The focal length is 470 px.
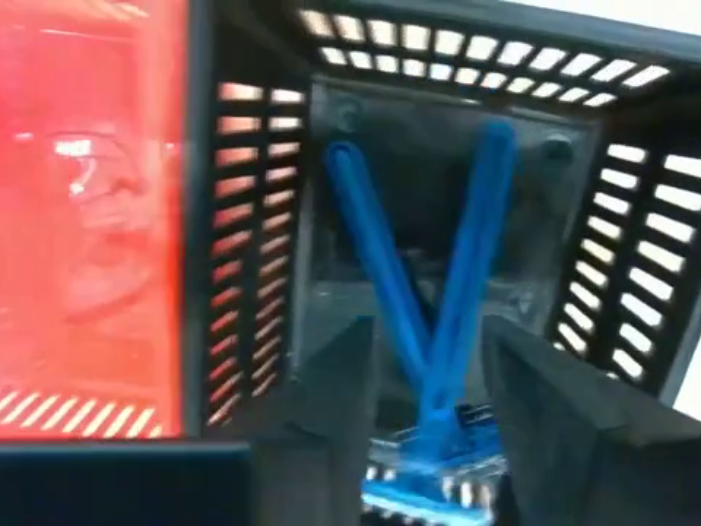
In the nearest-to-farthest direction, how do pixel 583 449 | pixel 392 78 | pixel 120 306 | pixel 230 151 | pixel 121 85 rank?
pixel 583 449 → pixel 230 151 → pixel 392 78 → pixel 121 85 → pixel 120 306

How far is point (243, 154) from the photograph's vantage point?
0.113 m

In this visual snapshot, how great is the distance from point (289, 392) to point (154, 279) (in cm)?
11.4

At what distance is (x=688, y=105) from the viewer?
3.64 inches

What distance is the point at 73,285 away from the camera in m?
0.173

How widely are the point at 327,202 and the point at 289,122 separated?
0.028 m

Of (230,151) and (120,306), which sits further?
(120,306)

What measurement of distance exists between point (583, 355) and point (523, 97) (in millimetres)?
74

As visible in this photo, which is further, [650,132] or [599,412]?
[650,132]

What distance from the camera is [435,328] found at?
0.146 m

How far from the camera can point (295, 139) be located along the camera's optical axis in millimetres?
136

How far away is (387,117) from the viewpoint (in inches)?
5.41

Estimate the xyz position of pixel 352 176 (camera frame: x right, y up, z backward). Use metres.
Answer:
(0.001, 0.025, -0.137)

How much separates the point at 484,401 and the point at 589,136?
90 mm

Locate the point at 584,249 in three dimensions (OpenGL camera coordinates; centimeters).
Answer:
(6.9, 0.4, -13.4)

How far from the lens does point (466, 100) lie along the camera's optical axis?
0.132 m

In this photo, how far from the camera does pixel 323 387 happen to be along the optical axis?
7.2cm

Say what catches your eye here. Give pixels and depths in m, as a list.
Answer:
- black basket (688,278): 0.095 m
